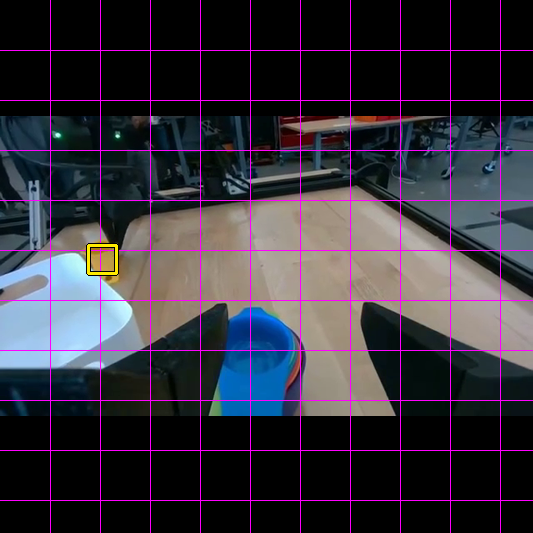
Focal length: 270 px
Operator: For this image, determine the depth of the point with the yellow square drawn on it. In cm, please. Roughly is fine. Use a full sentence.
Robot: The point with the yellow square drawn on it has a depth from the camera of 45 centimeters.
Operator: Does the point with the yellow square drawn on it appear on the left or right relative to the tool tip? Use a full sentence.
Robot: Relative to the gripper, the point with the yellow square drawn on it is on the left.
